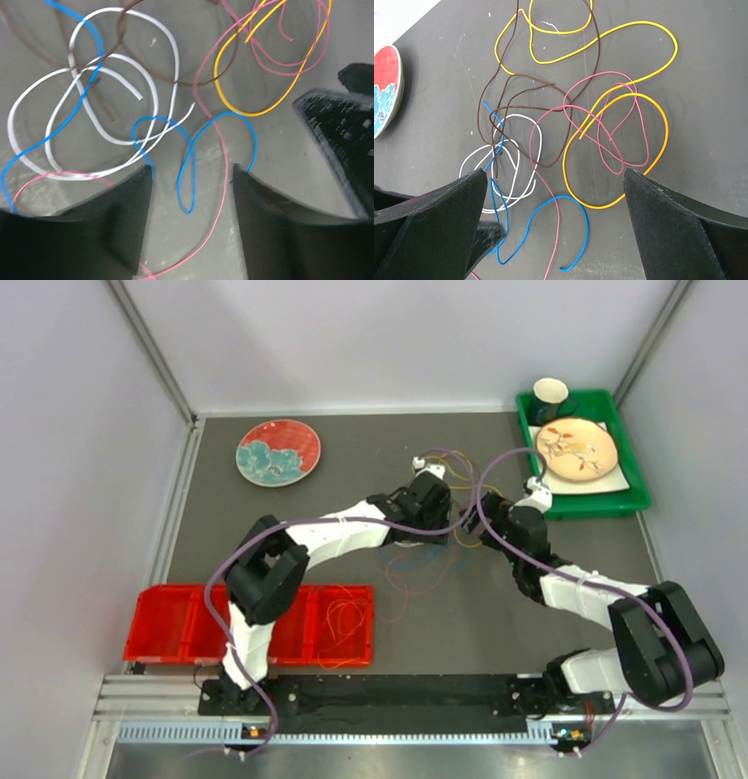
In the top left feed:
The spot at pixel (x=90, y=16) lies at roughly 16.2 centimetres from the camera.
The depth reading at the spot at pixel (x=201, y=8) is 18.0 centimetres.
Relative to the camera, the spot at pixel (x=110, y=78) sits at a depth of 17.5 centimetres.
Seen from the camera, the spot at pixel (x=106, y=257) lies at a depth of 7.0 centimetres.
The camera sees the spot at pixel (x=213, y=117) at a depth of 20.2 centimetres.
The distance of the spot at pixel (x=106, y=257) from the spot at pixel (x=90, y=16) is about 16.2 centimetres.
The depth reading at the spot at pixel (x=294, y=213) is 7.1 centimetres.
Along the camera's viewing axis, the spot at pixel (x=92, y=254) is 6.2 centimetres out.
